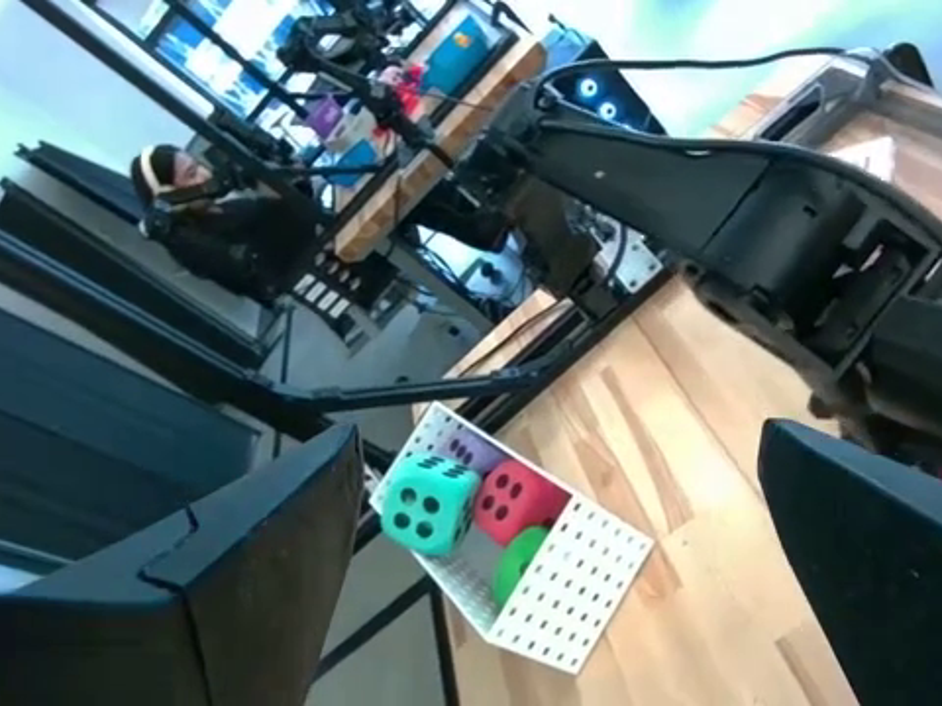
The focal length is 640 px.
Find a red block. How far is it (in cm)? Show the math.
Location: (521, 501)
Endpoints: (495, 538), (536, 474)
Apparent span = sqrt((536 - 495)^2 + (538 - 474)^2) = 76 px
True span ≈ 7.6 cm
Distance from the camera = focal length * true span / apparent span = 640 * 7.6 / 76 = 64.0 cm
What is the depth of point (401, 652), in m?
0.752
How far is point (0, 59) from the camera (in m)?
3.440
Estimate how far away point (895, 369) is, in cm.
26.0
